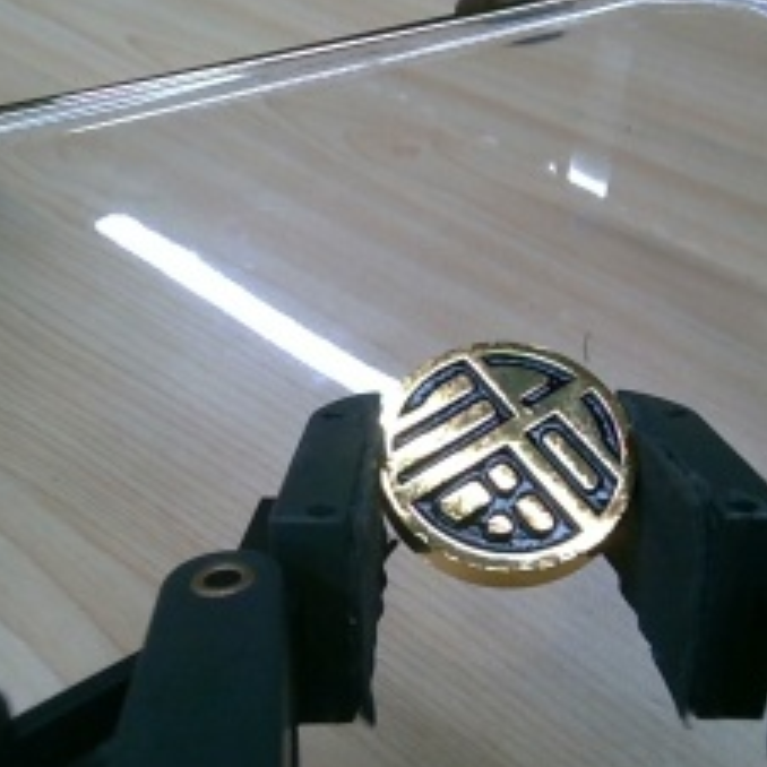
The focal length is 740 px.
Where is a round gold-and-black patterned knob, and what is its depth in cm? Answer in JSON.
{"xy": [503, 459], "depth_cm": 9.2}
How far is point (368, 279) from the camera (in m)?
0.222
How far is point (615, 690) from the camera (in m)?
0.157
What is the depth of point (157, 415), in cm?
19.7
